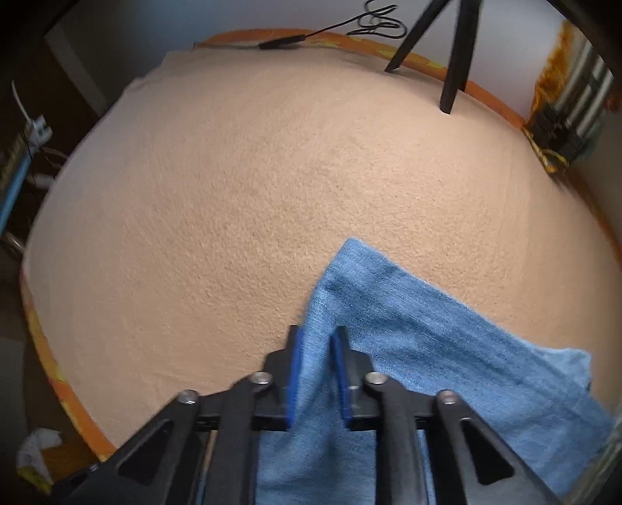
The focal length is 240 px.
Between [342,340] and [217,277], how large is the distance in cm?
10.0

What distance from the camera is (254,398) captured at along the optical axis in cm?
6.7

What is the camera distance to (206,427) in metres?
0.060

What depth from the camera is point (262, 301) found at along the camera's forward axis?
155 millimetres

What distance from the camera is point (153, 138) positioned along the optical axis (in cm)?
20.9

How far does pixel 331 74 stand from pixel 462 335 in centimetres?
31.3

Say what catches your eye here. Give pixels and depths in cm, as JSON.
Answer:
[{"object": "pants", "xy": [427, 349], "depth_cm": 12.3}]

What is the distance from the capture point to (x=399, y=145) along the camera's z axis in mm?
189

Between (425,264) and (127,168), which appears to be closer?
(425,264)

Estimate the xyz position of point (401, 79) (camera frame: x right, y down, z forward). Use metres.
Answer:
(0.119, -0.248, 0.224)

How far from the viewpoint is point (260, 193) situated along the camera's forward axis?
177 mm

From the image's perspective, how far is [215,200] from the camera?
0.176 meters

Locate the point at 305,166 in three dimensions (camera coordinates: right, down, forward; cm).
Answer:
(-0.4, -8.4, 18.5)

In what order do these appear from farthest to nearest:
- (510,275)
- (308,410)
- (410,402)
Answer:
(510,275)
(308,410)
(410,402)

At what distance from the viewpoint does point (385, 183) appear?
178 mm

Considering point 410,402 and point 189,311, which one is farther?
point 189,311

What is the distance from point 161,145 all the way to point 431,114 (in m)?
0.305

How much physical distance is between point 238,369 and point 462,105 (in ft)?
1.251
